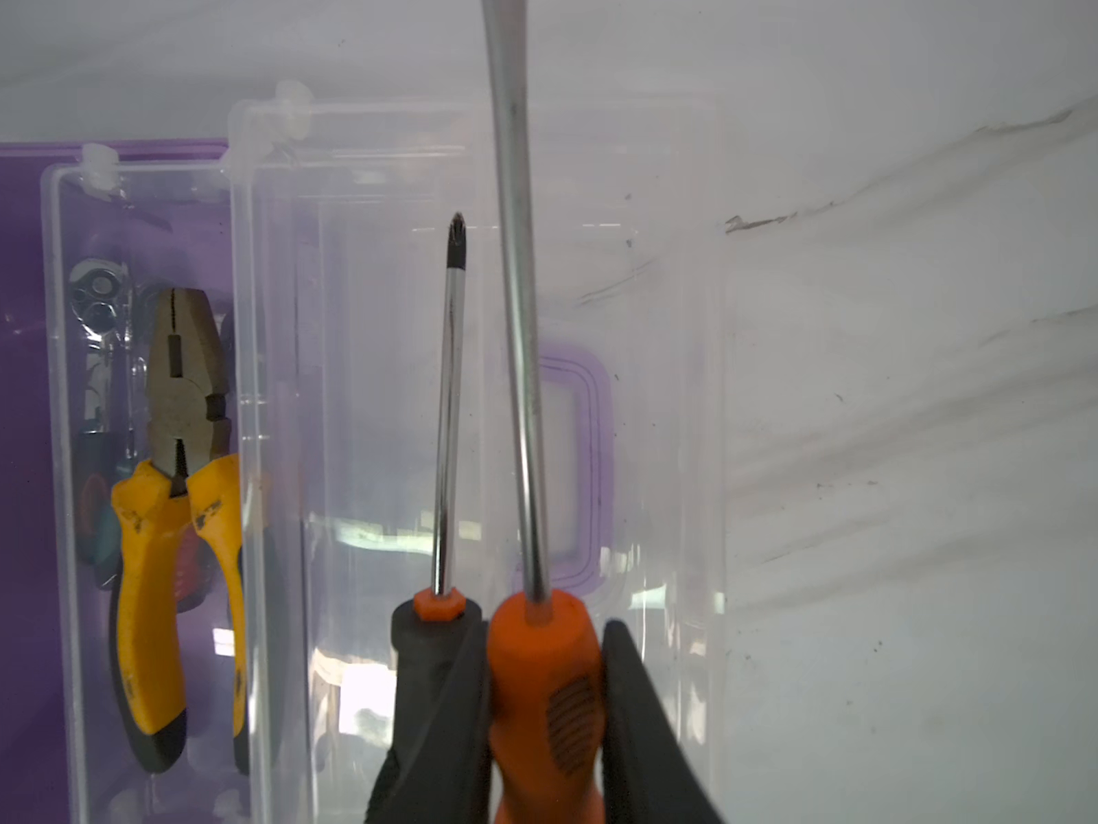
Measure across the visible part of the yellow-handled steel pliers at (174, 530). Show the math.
True size ≈ 15.9 cm
Opposite edges: (167, 291), (181, 752)
Size in the image = √((181 - 167)² + (752 - 291)²) = 461 px
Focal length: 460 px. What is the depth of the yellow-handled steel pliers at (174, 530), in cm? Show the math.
Distance from the camera = focal length × true size / size in the image = 460 × 15.9 / 461 = 15.9 cm
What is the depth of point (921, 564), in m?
0.247
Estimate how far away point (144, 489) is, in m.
0.156
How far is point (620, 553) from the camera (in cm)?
24.9
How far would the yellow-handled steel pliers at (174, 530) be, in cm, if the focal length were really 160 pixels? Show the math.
Distance from the camera = focal length × true size / size in the image = 160 × 15.9 / 461 = 5.5 cm
